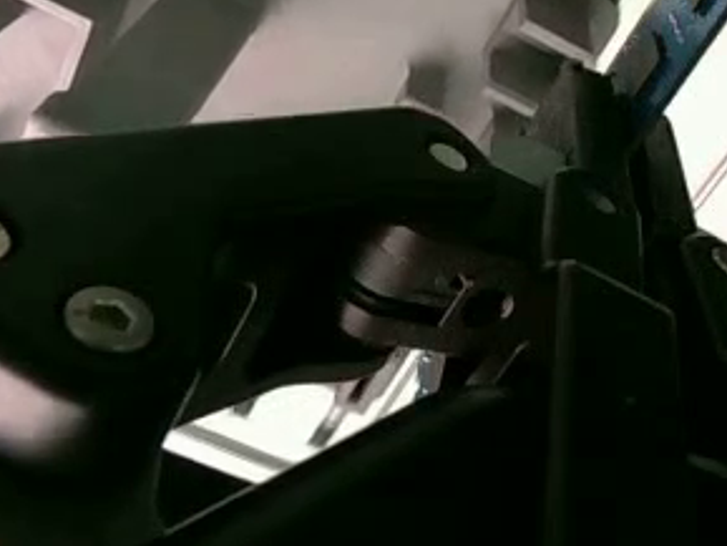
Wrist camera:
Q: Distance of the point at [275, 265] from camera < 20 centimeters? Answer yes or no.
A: Yes
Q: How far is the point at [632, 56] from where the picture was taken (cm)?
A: 15.8
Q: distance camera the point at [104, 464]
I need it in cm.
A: 7.7
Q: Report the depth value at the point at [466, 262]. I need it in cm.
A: 11.0
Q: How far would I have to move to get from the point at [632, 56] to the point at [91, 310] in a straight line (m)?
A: 0.108
